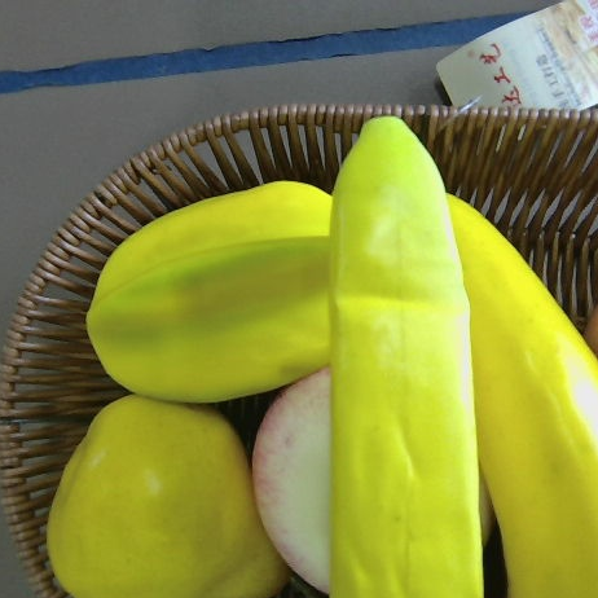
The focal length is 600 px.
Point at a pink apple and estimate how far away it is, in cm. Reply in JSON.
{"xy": [291, 452], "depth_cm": 17.8}
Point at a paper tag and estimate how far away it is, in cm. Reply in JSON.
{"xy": [567, 55], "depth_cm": 23.0}
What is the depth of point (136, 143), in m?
0.260
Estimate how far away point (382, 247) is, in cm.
12.7
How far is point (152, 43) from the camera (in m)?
0.258
